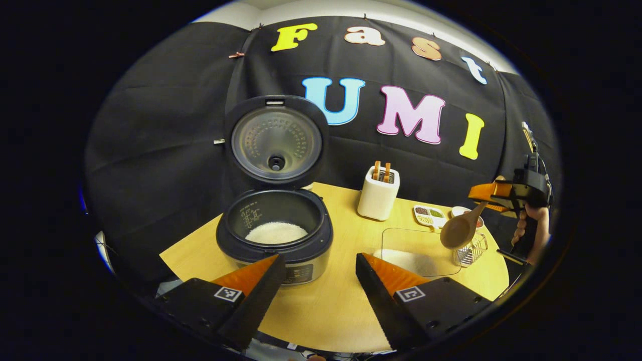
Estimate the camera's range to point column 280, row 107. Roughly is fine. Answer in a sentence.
The distance from the camera to point column 280, row 107 is 26 centimetres.
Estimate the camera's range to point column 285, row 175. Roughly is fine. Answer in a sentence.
The distance from the camera to point column 285, row 175 is 39 centimetres.
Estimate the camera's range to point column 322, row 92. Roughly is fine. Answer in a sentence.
The distance from the camera to point column 322, row 92 is 70 centimetres.
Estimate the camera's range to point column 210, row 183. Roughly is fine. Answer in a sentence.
The distance from the camera to point column 210, row 183 is 82 centimetres.
